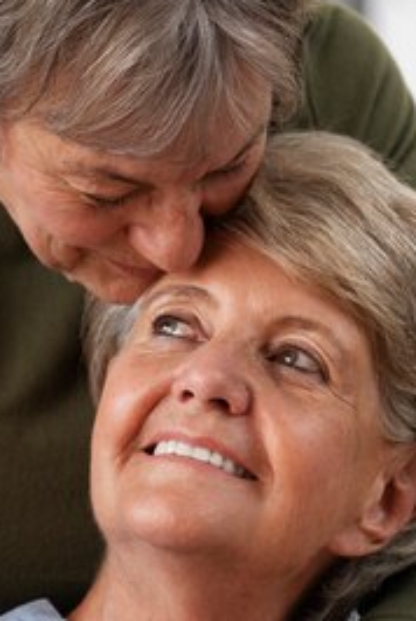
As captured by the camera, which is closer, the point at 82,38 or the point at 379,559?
the point at 82,38

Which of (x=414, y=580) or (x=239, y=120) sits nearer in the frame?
(x=239, y=120)

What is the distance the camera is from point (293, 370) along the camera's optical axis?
165cm

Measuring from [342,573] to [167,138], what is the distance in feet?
1.56

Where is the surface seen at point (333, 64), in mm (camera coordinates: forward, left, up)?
(1953, -112, 222)

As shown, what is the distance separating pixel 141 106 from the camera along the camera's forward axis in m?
1.43

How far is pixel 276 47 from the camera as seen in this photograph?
4.94 ft

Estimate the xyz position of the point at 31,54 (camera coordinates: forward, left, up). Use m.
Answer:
(1.43, 0.12, 0.17)

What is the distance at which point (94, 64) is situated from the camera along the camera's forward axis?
143cm

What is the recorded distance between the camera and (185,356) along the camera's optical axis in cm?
163

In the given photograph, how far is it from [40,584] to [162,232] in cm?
43

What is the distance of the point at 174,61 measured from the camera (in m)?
1.43

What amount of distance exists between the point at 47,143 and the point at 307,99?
47cm

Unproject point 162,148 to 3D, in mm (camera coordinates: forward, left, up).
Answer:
(1466, 31, 110)

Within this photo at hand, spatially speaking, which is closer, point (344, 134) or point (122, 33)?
point (122, 33)

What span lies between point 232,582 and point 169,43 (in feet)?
1.44

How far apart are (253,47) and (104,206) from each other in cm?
16

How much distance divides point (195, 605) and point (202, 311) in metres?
0.22

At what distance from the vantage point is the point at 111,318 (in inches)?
70.3

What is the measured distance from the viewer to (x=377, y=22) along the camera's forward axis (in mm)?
4891

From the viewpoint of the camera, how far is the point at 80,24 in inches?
55.9
